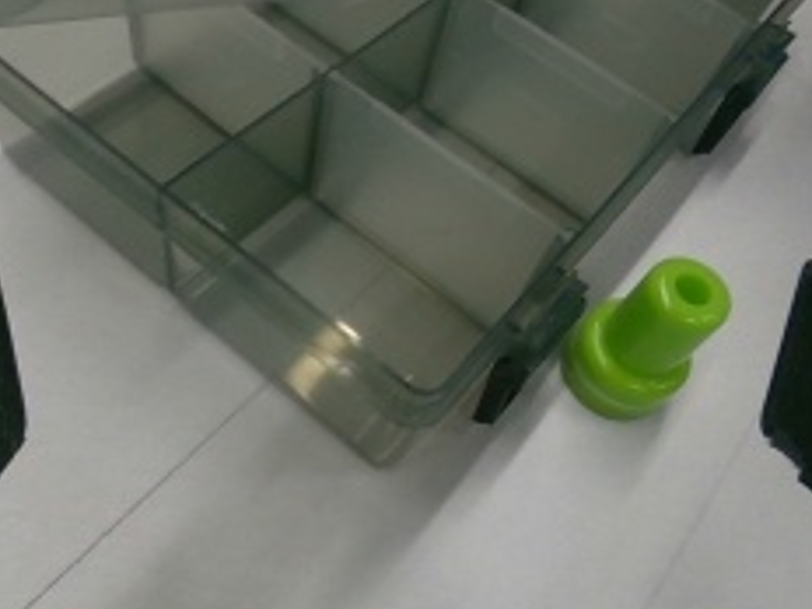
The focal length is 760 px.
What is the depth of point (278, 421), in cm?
16.8
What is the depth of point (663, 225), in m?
0.213
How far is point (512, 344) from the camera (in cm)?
14.9
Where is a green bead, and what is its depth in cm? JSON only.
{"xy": [635, 341], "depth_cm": 16.2}
